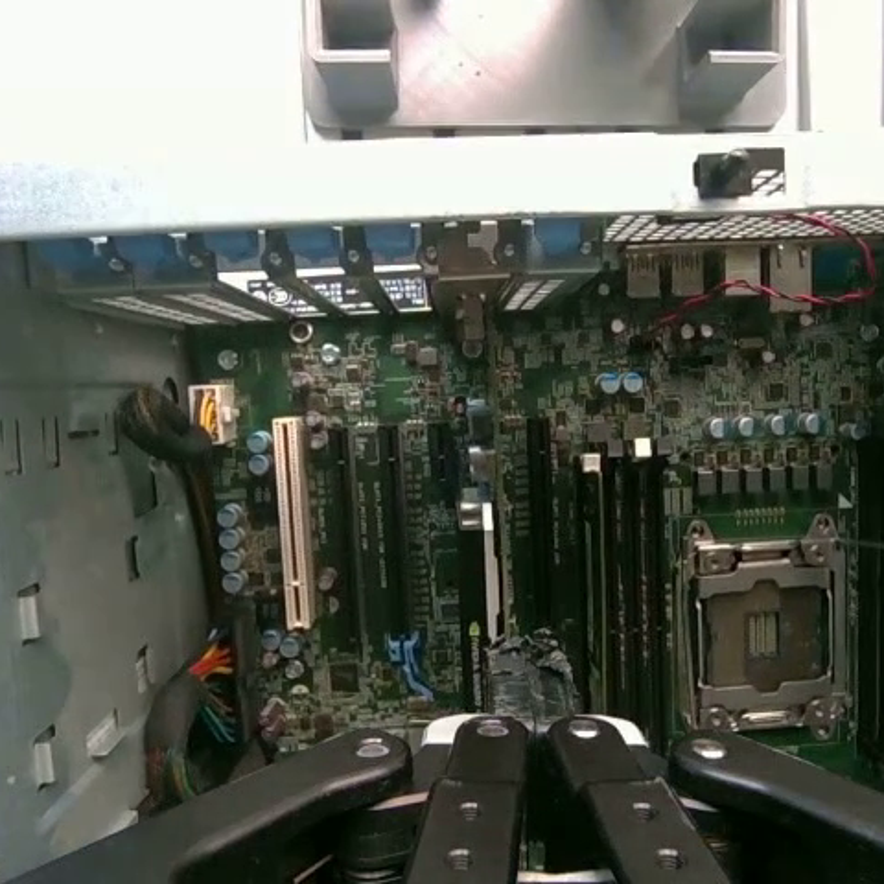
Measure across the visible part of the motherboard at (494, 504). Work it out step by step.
True size: about 27.4 cm
Edges: (218, 501), (861, 510)
Apparent size = sqrt((861 - 218)^2 + (510 - 501)^2) = 643 px
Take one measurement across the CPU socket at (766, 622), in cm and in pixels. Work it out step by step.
True size: about 8.2 cm
Edges: (765, 541), (769, 727)
Apparent size = sqrt((769 - 765)^2 + (727 - 541)^2) = 186 px
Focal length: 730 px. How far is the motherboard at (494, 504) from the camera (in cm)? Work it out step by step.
Distance = focal length * true size / apparent size = 730 * 27.4 / 643 = 31.1 cm
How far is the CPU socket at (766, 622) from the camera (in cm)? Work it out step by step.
Distance = focal length * true size / apparent size = 730 * 8.2 / 186 = 32.2 cm
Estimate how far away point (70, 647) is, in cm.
20.1
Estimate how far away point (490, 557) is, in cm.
23.9
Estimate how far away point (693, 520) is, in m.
0.31
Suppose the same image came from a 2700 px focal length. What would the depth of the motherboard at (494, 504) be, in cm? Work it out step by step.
Distance = focal length * true size / apparent size = 2700 * 27.4 / 643 = 115.1 cm
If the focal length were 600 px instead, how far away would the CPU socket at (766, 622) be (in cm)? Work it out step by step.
Distance = focal length * true size / apparent size = 600 * 8.2 / 186 = 26.5 cm
